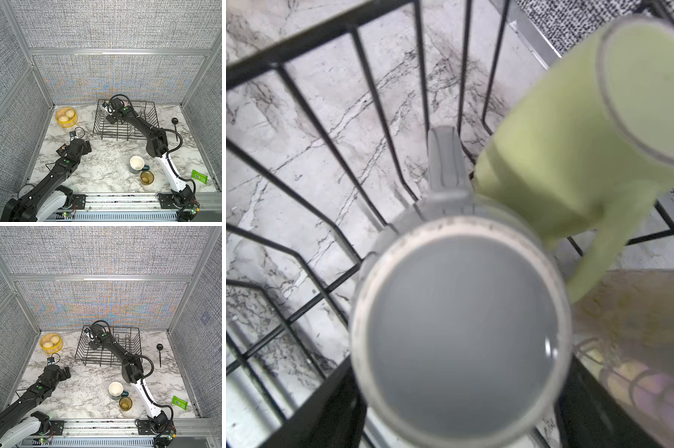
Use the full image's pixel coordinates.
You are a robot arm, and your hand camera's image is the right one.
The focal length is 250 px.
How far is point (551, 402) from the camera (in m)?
0.066
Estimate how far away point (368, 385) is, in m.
0.062
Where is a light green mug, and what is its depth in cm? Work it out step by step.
Location: (577, 155)
Opposite edges: (535, 83), (658, 197)
Span in the image = √((658 - 535)² + (197 - 83)²) = 168 px
True span ≈ 6.0 cm
Distance from the camera = focal length · true span / span in the image = 250 · 6.0 / 168 = 8.9 cm
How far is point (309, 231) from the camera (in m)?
0.178
